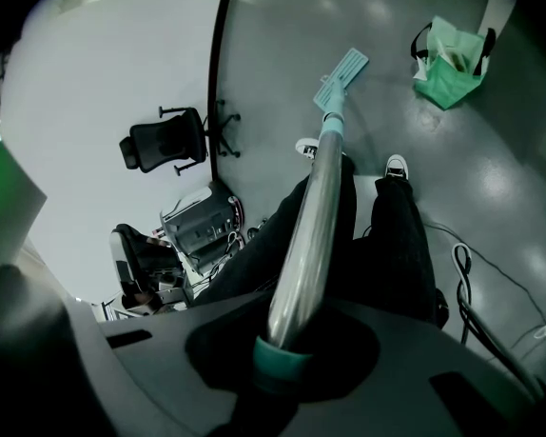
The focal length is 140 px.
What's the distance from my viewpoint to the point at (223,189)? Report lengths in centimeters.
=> That's 218.3 cm.
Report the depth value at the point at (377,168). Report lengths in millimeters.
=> Around 594 mm.
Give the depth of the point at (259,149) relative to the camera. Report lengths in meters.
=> Maybe 1.267 m.
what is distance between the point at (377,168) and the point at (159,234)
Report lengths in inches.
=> Around 100.2 in, point to point.
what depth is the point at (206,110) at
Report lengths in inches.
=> I'd estimate 59.5 in.
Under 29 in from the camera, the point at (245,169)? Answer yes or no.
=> no
